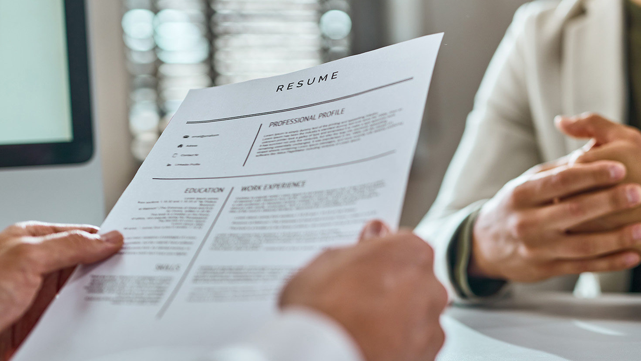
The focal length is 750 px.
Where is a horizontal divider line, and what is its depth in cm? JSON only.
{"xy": [290, 172], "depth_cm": 49.4}
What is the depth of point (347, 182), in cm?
46.6
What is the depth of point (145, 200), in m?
0.54
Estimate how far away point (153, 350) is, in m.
0.44
